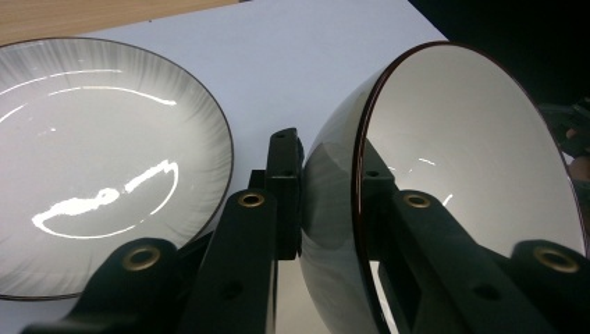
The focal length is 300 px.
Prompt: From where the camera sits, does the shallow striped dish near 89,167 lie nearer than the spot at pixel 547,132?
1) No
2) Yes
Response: 1)

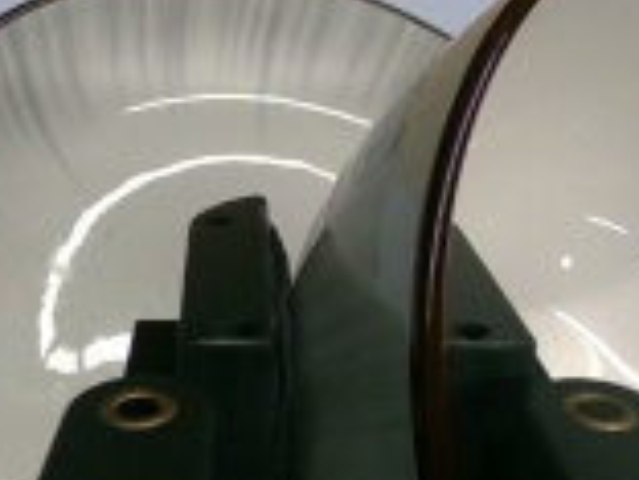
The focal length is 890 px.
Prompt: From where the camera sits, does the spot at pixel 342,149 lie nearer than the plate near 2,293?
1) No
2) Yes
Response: 1)

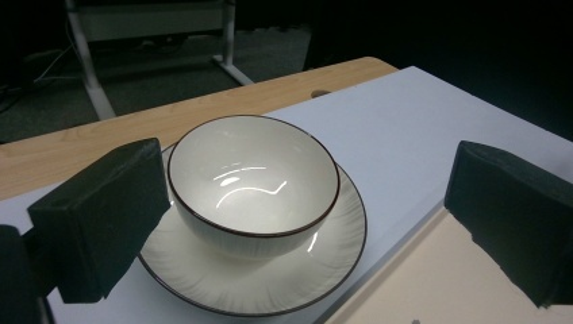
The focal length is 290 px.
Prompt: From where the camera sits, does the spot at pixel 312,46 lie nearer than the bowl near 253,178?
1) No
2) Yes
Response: 1)

